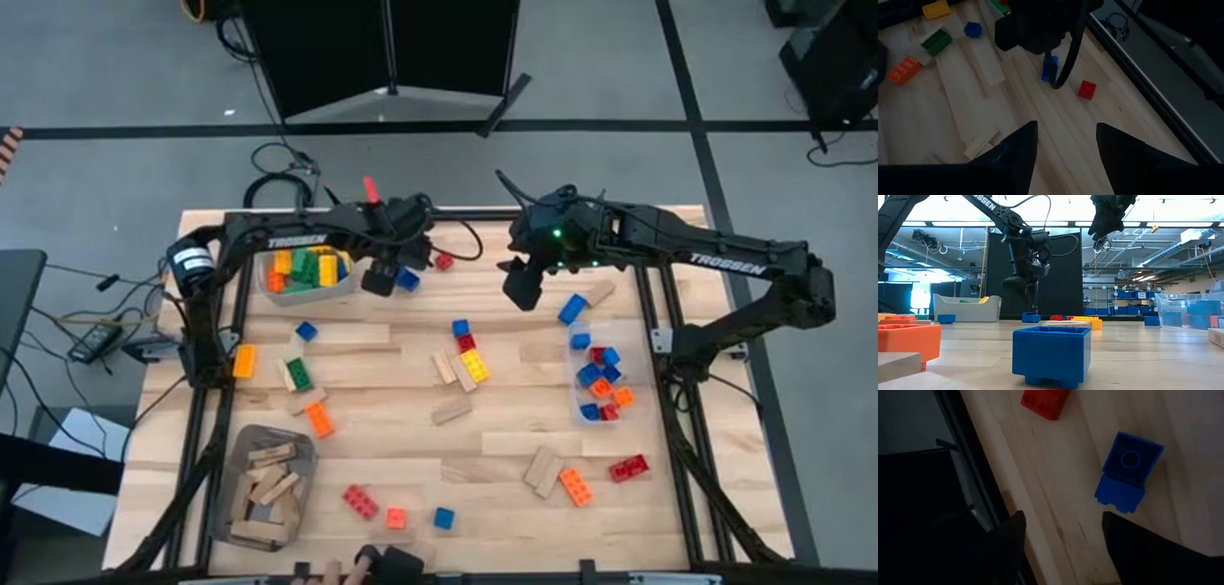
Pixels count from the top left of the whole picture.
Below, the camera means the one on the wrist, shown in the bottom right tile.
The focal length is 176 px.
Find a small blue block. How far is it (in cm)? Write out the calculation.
Position in the image: (1128, 471)
Edge pixels: (1113, 504), (1141, 438)
Size in the image = √((1141 - 1113)² + (504 - 438)²) = 72 px
Physical size ≈ 5.1 cm
Depth = focal length · physical size / size in the image = 176 · 5.1 / 72 = 12.5 cm
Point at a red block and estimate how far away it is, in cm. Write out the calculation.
Position in the image: (1046, 401)
Edge pixels: (1022, 405), (1063, 405)
Size in the image = 1063 - 1022 = 41 px
Physical size ≈ 3.6 cm
Depth = focal length · physical size / size in the image = 176 · 3.6 / 41 = 15.5 cm
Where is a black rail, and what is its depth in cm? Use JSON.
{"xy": [979, 467], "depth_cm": 21.5}
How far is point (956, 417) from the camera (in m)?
0.20
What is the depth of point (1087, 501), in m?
0.18
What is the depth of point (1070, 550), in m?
0.20
